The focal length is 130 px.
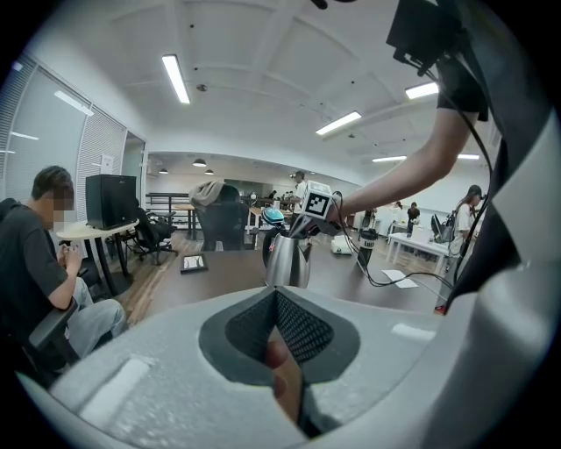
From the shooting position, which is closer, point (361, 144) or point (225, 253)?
point (225, 253)

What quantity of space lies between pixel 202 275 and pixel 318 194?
0.518 meters

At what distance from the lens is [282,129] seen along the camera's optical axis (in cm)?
360.9

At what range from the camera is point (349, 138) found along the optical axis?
12.448 ft

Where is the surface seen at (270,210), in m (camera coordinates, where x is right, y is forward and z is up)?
(-0.028, 0.492, 0.043)

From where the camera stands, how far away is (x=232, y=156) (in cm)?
336.0

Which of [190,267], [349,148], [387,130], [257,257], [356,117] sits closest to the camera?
[190,267]

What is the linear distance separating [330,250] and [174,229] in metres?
2.253

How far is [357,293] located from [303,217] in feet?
1.220

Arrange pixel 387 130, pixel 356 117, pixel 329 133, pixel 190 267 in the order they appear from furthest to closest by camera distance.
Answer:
pixel 329 133, pixel 387 130, pixel 356 117, pixel 190 267

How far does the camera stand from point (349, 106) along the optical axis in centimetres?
244.9

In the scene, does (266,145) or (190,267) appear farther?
(266,145)

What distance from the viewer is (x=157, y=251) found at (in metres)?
1.655

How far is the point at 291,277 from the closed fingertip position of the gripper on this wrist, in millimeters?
310

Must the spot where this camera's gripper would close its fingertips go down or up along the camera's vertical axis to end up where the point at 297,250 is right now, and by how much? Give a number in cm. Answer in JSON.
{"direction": "down", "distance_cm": 3.3}

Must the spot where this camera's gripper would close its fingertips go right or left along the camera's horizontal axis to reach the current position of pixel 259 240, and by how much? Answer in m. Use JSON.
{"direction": "left", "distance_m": 0.453}

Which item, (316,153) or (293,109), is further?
(316,153)

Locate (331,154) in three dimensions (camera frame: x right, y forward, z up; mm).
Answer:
(2038, 4504, 2561)

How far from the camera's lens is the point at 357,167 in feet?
16.939

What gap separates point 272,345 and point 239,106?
455.6 cm

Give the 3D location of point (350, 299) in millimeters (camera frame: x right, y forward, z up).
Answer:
(258, 401, -277)

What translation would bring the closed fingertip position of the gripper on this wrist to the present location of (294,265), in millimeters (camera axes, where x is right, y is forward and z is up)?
(42, 284, -79)

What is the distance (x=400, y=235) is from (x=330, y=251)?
68.60 inches

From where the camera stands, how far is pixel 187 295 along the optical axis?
0.344 m

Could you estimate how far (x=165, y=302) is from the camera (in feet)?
0.943

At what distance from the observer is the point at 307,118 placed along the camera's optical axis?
3274mm

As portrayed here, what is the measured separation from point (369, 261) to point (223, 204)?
3.789 feet
